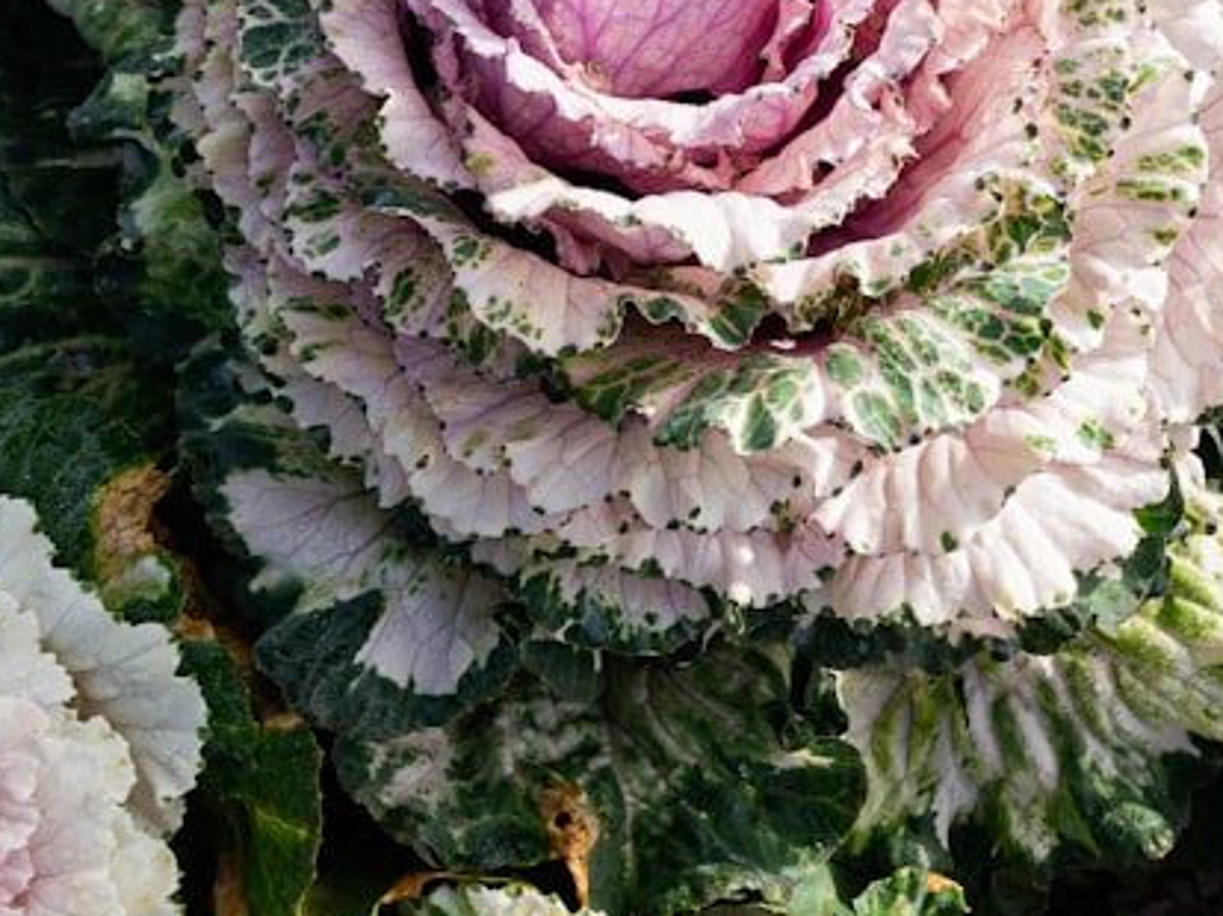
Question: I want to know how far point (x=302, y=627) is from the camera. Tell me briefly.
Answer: Close to 26.2 in.

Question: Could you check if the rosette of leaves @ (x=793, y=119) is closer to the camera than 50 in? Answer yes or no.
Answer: yes

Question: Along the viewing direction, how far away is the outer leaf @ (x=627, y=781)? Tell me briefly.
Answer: Somewhere near 27.8 in.

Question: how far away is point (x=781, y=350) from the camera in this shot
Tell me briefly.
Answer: Roughly 23.6 in.

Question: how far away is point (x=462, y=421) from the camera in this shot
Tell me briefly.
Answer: 24.1 in from the camera.

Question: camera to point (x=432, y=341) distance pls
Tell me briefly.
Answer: Maybe 24.2 in.

